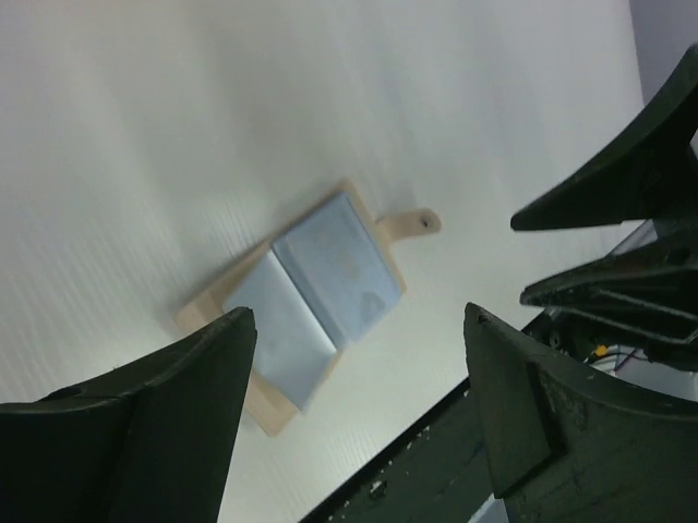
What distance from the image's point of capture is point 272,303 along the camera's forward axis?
272mm

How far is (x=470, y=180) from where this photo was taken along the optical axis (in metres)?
0.40

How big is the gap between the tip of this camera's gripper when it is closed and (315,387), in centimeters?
15.1

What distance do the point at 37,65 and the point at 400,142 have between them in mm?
239

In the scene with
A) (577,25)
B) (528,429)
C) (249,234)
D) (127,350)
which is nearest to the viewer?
(528,429)

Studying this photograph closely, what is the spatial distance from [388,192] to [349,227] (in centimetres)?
5.6

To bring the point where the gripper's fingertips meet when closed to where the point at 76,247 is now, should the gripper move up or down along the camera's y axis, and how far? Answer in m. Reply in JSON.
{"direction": "up", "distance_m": 0.027}

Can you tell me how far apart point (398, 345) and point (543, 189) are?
9.90 inches

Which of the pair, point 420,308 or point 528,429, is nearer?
point 528,429

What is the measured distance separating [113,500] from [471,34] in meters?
0.43

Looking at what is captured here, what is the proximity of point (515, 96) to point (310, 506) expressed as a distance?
0.42 m

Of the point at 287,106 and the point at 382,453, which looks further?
the point at 382,453

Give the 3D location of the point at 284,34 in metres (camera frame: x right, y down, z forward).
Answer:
(-0.048, -0.155, 0.287)

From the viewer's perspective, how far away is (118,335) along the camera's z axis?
238 mm

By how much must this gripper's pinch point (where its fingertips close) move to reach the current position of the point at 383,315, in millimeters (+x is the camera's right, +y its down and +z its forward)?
(21, 22, 178)

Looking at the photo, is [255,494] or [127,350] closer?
[127,350]

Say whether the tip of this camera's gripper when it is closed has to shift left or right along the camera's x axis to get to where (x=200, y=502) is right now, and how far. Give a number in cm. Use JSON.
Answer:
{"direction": "left", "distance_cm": 3.8}

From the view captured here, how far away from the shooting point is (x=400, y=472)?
36.0 cm

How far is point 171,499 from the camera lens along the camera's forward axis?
85mm

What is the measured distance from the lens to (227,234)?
10.66 inches

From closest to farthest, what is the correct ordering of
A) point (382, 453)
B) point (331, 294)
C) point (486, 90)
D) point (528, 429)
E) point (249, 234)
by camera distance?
1. point (528, 429)
2. point (249, 234)
3. point (331, 294)
4. point (382, 453)
5. point (486, 90)

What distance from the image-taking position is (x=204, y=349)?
0.337ft

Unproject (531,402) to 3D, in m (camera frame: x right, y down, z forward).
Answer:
(0.037, 0.029, 0.088)

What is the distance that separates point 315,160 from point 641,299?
21.4 centimetres

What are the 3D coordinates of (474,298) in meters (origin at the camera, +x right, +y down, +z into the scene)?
(0.115, 0.034, 0.408)

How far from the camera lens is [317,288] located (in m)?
0.30

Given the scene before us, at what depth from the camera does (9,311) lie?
21.0 centimetres
